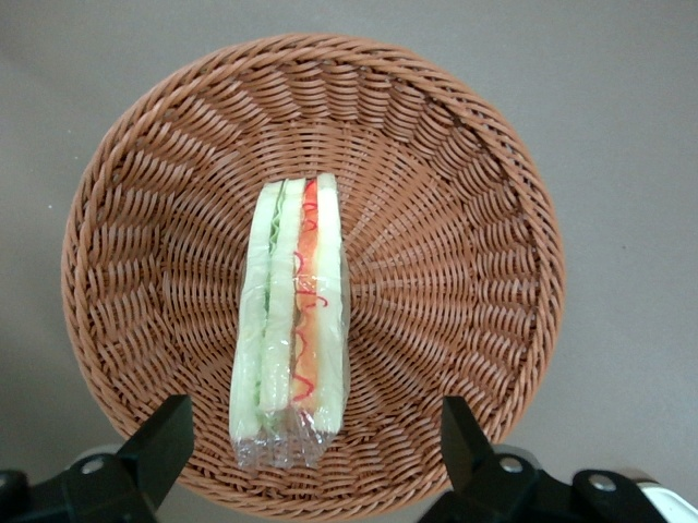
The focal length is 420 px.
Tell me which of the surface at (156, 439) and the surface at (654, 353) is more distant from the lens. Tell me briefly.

Looks like the surface at (654, 353).

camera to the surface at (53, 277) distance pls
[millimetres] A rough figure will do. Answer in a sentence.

The depth is 293 millimeters.

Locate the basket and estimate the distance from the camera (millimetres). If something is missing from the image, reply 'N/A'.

(469, 196), 275 millimeters

